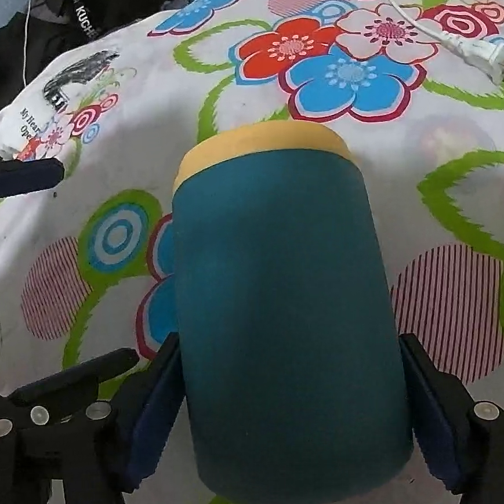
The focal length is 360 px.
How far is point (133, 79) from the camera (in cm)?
22.1
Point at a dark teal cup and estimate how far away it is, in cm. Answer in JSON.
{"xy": [283, 327], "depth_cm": 8.3}
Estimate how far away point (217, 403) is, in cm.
8.3
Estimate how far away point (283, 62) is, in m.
0.194
